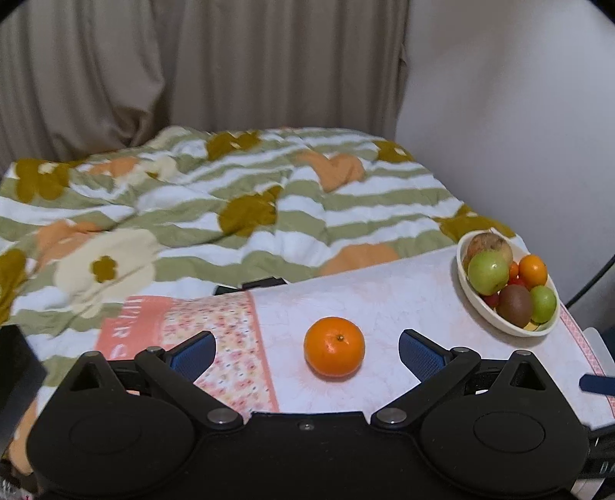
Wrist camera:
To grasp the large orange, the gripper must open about 57 mm.
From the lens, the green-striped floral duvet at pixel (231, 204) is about 721 mm away.
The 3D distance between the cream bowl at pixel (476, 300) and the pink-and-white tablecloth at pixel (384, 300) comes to 118 mm.
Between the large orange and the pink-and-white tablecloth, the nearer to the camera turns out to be the large orange.
